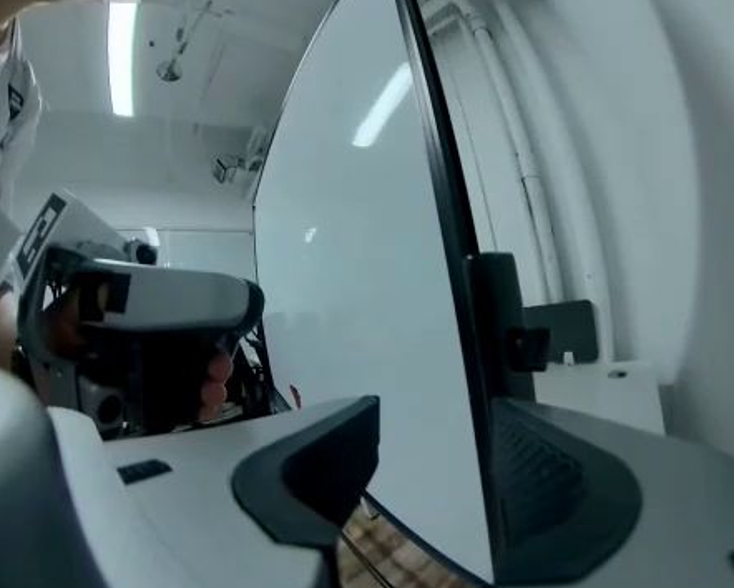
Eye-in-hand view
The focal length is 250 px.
At what distance from the camera does the spot at pixel x=499, y=145 appear? No need to be exact.
=> 42 inches.
Is the distance from the camera to the board at pixel x=364, y=259 smaller than the distance from the camera to the spot at pixel x=572, y=352?
=> Yes.
In this photo, does the spot at pixel x=500, y=186 lie less than 20 inches from the point the shot was taken from?
=> No.
In this picture, how far from the camera is the spot at pixel x=573, y=205? No need to be exact.
=> 33 inches.
how far the spot at pixel x=492, y=178 from the board at pixel x=364, y=259
No need to be exact.
=> 47 inches.
Tell me how far into the scene the spot at pixel x=494, y=133 sits, measured from the camera. No need to be exact.
=> 43 inches.
